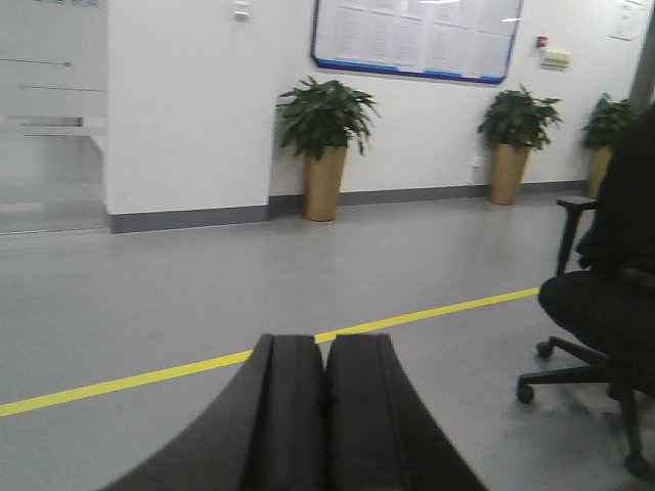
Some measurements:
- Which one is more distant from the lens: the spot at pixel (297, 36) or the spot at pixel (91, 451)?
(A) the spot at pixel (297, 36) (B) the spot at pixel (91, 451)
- A
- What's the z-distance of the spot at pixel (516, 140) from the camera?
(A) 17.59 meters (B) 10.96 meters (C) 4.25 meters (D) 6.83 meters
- C
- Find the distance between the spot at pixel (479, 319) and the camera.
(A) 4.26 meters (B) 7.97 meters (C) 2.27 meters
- C
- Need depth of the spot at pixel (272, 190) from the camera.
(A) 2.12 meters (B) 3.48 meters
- B
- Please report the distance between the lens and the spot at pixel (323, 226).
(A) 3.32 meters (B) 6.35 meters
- A
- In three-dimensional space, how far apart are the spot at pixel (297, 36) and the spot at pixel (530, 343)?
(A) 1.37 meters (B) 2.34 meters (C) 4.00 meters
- B
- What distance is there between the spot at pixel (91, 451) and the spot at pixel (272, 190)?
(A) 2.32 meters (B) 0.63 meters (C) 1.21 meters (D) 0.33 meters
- A
